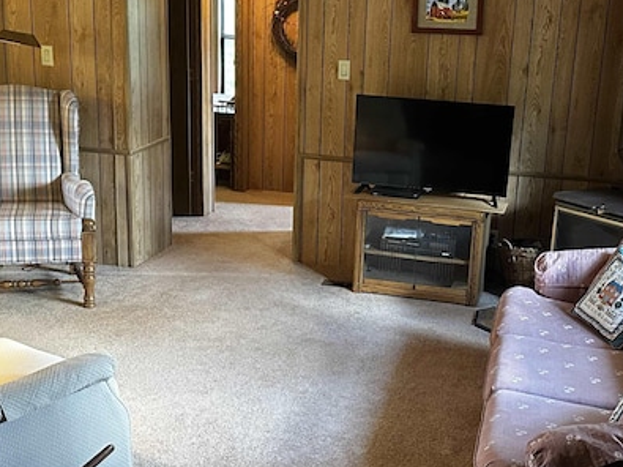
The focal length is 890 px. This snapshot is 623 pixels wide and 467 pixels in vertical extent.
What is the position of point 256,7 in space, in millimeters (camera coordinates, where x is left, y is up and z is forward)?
(445, 1842, 7340)

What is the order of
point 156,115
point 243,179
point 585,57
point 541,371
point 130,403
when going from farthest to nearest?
point 243,179, point 156,115, point 585,57, point 130,403, point 541,371

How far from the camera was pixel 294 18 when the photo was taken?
23.8 ft

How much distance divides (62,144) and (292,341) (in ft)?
6.14

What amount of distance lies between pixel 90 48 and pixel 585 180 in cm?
300

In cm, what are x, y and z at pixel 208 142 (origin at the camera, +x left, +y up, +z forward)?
(77, 68, 678)

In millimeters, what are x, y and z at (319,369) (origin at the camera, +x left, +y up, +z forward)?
(-37, -625, 4090)

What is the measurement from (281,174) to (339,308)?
2.93 metres

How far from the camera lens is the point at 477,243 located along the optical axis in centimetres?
489

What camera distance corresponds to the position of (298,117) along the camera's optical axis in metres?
5.46

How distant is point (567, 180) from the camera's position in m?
5.08

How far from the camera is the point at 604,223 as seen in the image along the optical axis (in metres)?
4.40

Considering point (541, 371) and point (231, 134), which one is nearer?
point (541, 371)

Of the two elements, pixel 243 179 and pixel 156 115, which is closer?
pixel 156 115

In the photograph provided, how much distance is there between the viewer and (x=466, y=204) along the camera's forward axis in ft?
16.2

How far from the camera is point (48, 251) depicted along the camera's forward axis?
4.79m

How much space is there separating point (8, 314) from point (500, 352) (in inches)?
106

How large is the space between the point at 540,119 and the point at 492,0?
0.72 m

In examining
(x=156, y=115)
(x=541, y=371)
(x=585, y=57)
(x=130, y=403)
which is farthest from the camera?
(x=156, y=115)

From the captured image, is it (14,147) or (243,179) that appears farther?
(243,179)

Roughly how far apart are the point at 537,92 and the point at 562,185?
1.83 ft

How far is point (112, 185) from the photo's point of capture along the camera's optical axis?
217 inches

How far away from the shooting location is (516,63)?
5.00 metres
